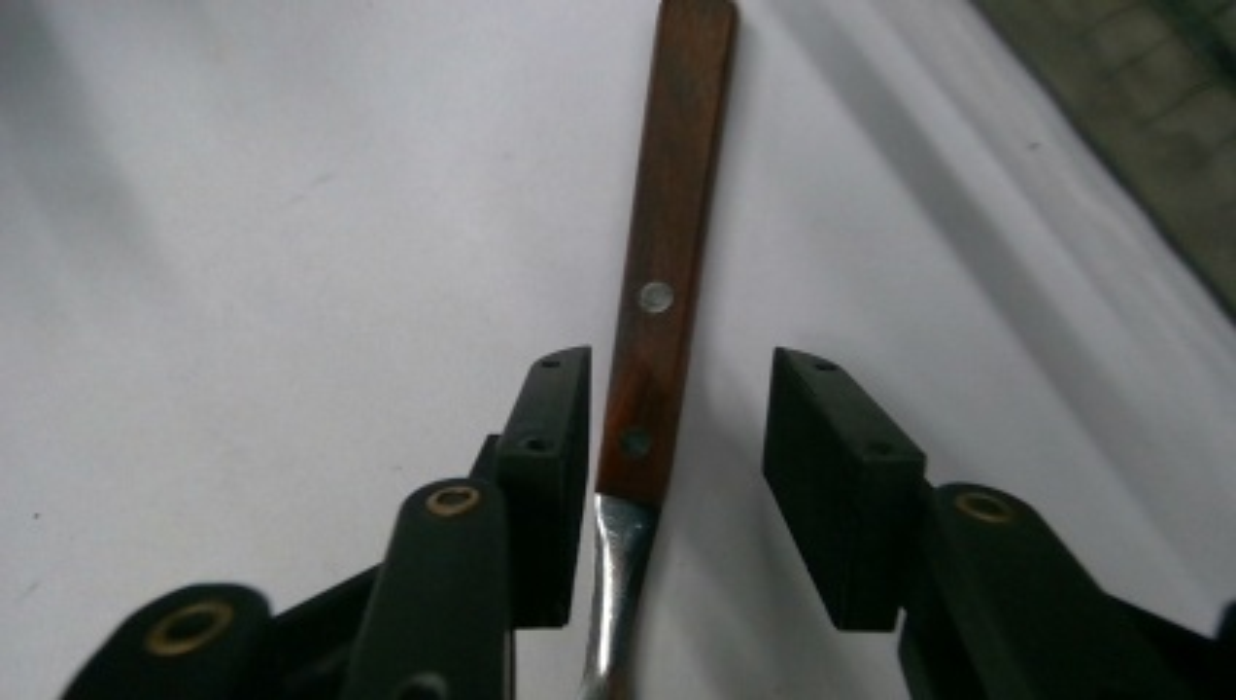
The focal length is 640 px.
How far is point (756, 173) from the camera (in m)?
0.127
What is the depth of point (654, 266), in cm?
11.8
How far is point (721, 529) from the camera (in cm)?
12.0
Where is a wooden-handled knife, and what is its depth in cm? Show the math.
Pixel: (671, 246)
Edges: (615, 343), (690, 354)
Span in pixels = sqrt((690 - 615)^2 + (354 - 343)^2) = 76 px
True span: about 1.4 cm
Depth = focal length * true span / span in pixels = 640 * 1.4 / 76 = 11.8 cm
